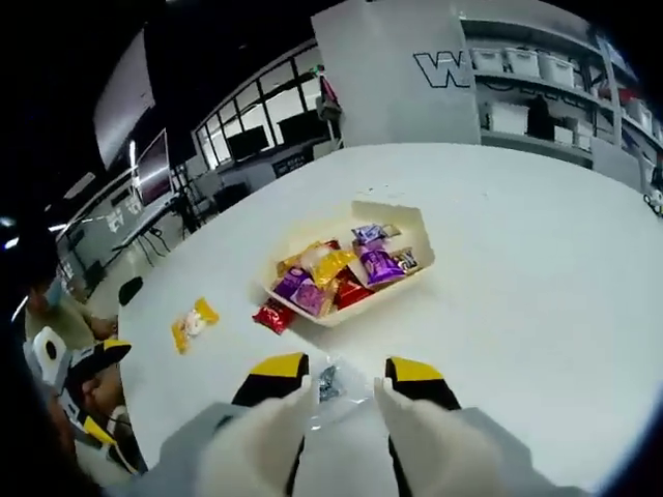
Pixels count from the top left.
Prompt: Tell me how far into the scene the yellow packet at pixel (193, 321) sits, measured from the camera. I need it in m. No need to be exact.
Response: About 0.22 m from the camera.

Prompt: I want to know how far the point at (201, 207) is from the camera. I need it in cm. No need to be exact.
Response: It's about 364 cm away.

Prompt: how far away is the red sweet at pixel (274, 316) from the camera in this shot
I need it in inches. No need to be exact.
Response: Somewhere near 8 in.

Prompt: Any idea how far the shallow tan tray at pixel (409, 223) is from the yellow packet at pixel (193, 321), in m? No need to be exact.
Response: About 0.31 m.

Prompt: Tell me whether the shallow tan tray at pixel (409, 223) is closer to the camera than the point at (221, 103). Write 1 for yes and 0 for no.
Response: 1

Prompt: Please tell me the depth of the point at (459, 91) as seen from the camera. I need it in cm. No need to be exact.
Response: Somewhere near 156 cm.

